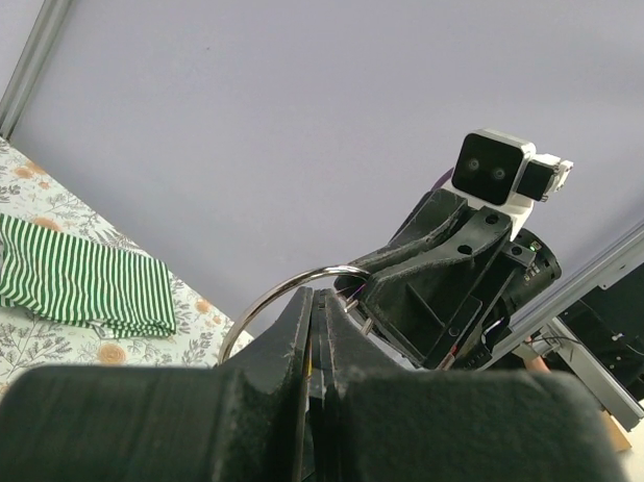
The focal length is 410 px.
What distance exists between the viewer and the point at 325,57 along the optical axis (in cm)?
69.0

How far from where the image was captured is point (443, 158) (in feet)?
2.354

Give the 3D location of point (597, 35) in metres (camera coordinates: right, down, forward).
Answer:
(0.424, -0.316, 0.622)

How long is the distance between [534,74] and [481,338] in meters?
0.516

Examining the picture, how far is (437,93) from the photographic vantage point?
683 mm

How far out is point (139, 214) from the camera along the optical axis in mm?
837

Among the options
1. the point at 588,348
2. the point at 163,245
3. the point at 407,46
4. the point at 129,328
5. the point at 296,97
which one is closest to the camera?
the point at 129,328

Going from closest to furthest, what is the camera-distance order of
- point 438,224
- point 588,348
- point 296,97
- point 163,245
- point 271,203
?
point 438,224, point 296,97, point 271,203, point 163,245, point 588,348

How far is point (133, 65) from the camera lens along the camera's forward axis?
2.428ft

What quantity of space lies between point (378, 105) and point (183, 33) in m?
0.365

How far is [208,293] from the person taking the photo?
34.47 inches

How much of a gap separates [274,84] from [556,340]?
87.2 cm

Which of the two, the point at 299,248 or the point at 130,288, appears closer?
the point at 130,288

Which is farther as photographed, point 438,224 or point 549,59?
point 549,59

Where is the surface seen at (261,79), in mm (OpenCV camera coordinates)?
(-108, -286, 718)

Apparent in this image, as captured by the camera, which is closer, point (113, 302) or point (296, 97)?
point (113, 302)

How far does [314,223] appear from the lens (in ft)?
2.602

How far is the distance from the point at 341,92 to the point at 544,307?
0.541 m

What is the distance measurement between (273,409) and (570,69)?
30.60 inches

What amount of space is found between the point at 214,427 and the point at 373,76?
72.7cm

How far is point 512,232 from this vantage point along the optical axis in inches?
10.30

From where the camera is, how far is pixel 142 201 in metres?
0.827

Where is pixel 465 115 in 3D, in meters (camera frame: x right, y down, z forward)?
(0.243, -0.214, 0.689)
